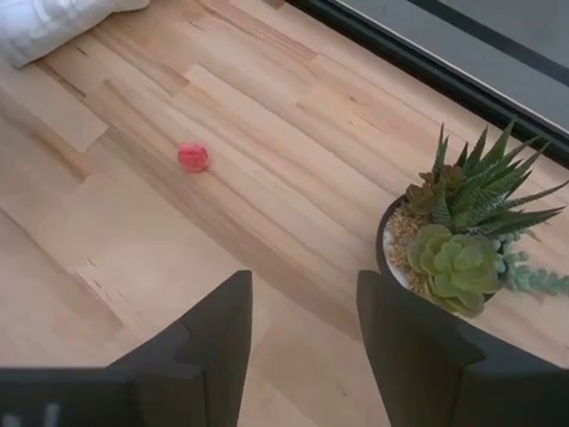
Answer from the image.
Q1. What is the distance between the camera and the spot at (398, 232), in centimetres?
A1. 30.7

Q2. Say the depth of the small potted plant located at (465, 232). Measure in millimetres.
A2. 287

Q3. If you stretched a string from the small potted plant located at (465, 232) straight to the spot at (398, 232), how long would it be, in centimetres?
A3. 4.8

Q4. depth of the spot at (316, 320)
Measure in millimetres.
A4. 343

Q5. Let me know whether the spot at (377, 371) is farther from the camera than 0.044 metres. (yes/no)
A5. Yes

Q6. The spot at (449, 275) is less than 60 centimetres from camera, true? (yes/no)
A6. Yes

